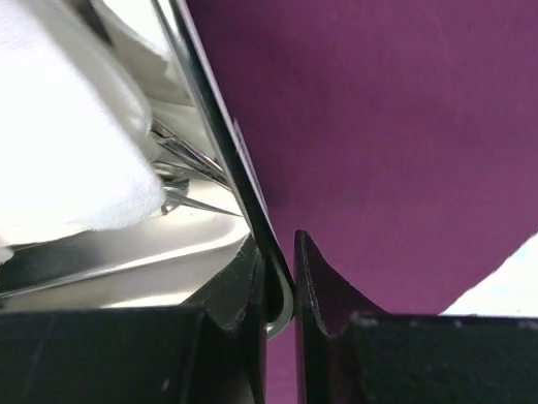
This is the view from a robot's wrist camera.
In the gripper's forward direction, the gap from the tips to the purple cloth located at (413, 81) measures 0.026 m.
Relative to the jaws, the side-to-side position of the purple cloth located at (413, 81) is 0.042 m right.
